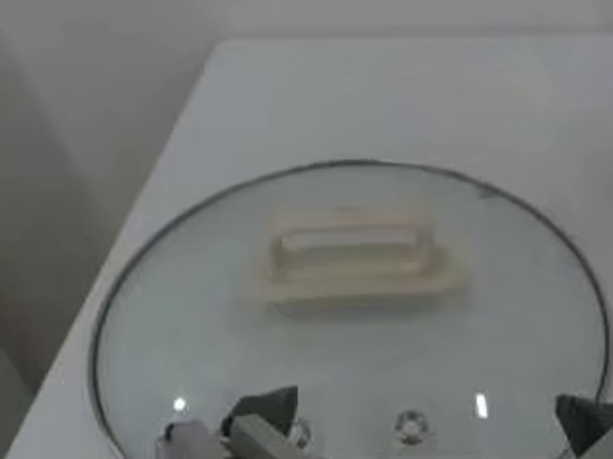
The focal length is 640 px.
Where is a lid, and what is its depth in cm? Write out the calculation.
Position in the image: (432, 364)
Edges: (97, 331), (602, 301)
Size in pixels = sqrt((602 - 97)^2 + (331 - 301)^2) = 506 px
Actual size: about 27.8 cm
Depth = focal length * actual size / size in pixels = 640 * 27.8 / 506 = 35.2 cm
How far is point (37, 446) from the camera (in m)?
0.298
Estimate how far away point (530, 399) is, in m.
0.312
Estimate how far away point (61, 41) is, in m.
0.631
